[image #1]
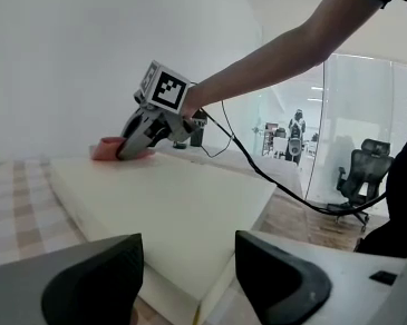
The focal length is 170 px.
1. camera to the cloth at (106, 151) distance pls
286 mm
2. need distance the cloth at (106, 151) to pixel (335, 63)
3198 mm
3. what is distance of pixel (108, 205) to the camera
134 mm
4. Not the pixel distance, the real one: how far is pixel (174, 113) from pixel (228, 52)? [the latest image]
1258 mm
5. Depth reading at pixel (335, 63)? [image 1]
2012 mm
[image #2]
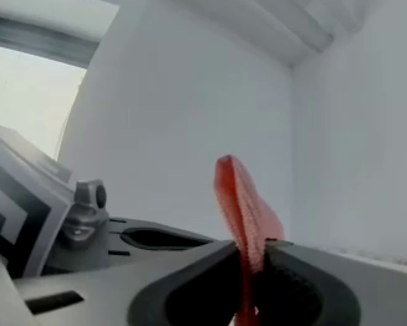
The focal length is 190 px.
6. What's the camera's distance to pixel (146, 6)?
733 mm
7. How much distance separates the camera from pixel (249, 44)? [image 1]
1554 mm
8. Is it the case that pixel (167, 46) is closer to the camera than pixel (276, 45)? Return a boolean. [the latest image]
True
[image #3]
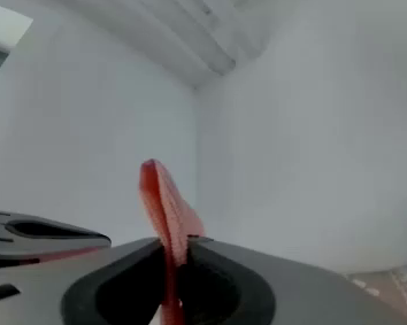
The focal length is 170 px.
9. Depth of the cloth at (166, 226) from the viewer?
96 mm
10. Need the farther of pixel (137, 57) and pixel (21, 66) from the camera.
Pixel (137, 57)
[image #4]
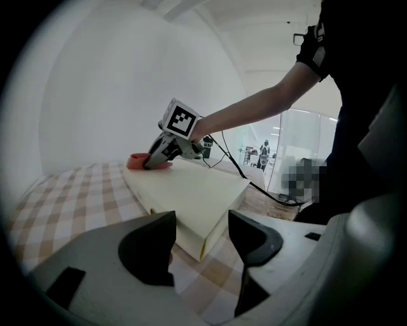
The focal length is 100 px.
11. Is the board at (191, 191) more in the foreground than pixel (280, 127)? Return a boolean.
True
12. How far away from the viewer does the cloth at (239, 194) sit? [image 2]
105 mm
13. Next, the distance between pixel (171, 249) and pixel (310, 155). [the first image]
2973 mm
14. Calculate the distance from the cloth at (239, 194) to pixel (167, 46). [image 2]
876 mm
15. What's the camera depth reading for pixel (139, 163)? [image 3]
785 mm
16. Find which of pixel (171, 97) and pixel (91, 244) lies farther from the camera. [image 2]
Pixel (171, 97)
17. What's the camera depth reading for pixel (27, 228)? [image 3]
108 mm
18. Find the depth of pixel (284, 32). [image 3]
854 mm
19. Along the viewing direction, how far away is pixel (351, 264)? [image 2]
59 mm
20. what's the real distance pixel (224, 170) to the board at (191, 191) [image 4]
449 mm
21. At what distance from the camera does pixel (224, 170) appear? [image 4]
566 mm
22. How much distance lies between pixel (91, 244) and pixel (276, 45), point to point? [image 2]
1241 mm
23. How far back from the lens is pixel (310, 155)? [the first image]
2502 mm
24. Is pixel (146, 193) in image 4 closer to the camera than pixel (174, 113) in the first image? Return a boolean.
True
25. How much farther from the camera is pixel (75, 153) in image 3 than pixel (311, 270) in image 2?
491 mm
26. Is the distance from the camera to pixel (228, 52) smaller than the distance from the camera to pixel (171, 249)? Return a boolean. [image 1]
False
